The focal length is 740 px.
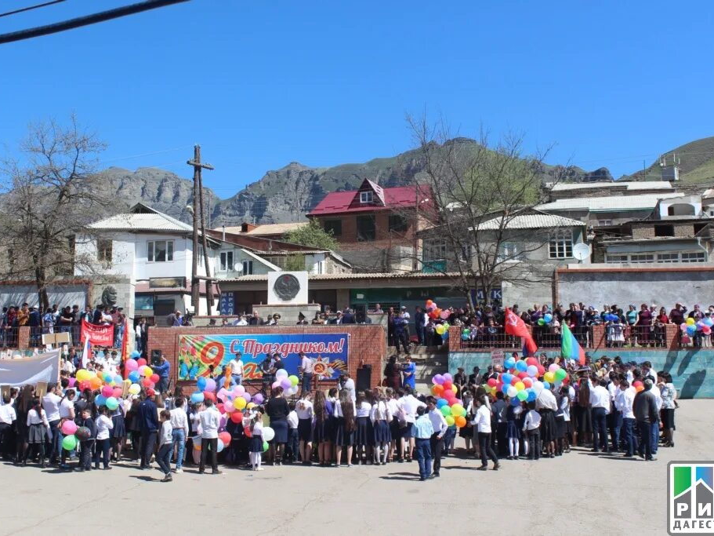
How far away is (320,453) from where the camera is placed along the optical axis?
49.1 ft

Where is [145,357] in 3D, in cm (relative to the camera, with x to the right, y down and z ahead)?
(-669, 282, 2336)

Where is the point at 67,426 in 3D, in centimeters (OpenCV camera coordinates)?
(-548, 299, 1395)

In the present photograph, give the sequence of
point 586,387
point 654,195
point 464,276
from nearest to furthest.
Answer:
point 586,387 < point 464,276 < point 654,195

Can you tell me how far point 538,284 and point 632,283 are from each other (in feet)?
12.6

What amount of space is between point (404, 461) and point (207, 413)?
4197mm

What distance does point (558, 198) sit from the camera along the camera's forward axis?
201ft

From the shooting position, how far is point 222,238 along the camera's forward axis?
5003 centimetres

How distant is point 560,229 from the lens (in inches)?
1447

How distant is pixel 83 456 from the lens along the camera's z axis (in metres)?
14.1

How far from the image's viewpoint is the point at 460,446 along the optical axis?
1662 centimetres

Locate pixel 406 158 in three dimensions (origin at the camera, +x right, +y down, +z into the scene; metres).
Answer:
(2.66, -5.87, 40.16)

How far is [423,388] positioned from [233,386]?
27.6 feet

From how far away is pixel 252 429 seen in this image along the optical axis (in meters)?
14.3

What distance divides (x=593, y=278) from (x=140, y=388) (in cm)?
1787

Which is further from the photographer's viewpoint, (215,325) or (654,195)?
(654,195)

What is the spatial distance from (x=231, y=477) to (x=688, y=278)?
782 inches

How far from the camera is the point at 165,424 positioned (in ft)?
44.1

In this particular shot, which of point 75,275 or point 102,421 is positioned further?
point 75,275

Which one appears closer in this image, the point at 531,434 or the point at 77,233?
the point at 531,434

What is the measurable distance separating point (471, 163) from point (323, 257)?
50.3 ft

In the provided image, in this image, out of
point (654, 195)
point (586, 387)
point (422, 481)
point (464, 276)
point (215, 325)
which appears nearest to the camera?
point (422, 481)

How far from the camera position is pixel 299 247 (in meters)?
51.0
